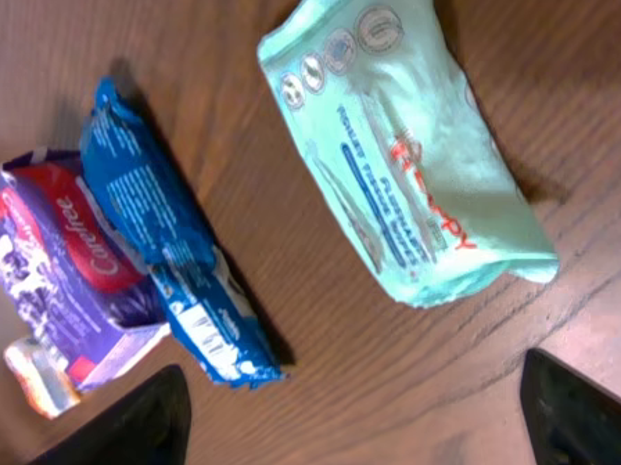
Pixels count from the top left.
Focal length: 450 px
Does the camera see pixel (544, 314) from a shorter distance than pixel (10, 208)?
Yep
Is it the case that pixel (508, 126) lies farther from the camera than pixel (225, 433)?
Nope
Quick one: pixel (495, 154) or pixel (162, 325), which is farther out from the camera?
Pixel (162, 325)
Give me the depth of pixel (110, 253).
26.9 cm
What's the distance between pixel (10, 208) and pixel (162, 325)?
11.4 cm
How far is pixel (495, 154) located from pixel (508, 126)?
1.3 cm
